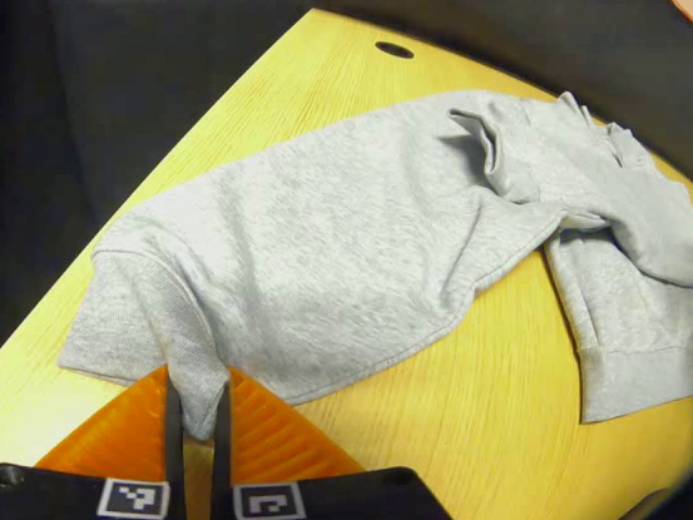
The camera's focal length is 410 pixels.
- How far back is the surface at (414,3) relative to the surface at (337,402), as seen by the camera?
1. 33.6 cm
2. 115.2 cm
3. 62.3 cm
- 1
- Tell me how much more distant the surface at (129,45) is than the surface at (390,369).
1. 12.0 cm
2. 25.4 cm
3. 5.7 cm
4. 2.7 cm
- 2
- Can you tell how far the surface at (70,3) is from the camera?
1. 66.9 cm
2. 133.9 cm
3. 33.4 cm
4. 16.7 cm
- 3
